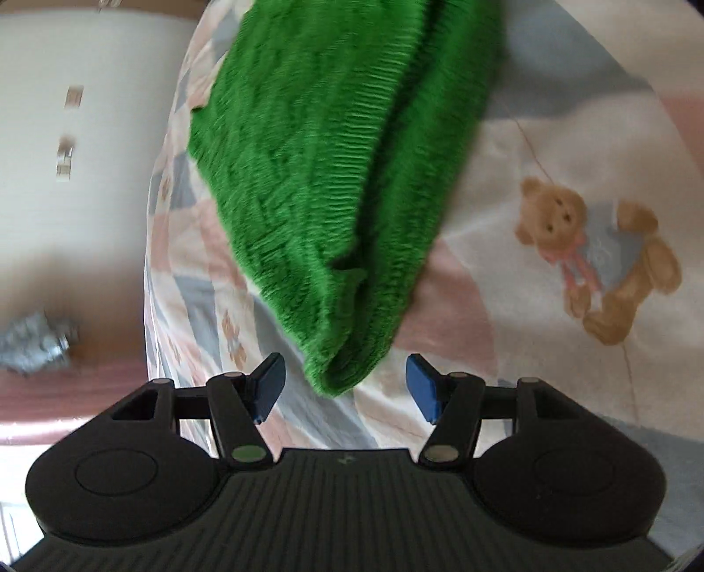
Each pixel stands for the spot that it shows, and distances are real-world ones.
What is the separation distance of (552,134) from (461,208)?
0.047 metres

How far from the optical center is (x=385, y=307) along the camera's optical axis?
154mm

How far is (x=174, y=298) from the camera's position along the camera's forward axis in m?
0.534

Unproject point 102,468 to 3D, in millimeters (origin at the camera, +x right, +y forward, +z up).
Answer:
(-51, 46, -39)

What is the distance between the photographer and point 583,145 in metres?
0.078

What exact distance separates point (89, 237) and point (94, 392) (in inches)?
36.46

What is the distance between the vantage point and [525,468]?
5.2 centimetres

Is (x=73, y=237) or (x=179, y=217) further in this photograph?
(x=73, y=237)

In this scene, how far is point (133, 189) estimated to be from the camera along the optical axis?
1.544m

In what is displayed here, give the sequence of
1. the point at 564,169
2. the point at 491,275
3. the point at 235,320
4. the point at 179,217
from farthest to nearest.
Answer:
the point at 179,217 > the point at 235,320 > the point at 491,275 > the point at 564,169

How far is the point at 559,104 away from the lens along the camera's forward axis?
0.269 feet

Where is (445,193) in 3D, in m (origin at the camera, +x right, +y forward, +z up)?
(0.039, 0.125, 0.035)

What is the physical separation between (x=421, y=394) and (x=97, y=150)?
1956 mm

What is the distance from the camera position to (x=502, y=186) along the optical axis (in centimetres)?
10.5

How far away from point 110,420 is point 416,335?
0.124 metres

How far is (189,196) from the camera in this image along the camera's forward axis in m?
0.479

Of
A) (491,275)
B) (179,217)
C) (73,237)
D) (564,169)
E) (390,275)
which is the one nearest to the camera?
(564,169)

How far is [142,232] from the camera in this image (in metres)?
1.713

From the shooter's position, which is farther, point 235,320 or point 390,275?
point 235,320

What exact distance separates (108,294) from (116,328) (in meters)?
0.294

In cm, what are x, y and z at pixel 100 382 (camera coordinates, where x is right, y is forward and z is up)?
(-152.5, 153.0, -62.3)

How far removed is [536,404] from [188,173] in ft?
1.858

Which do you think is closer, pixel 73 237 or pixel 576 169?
pixel 576 169
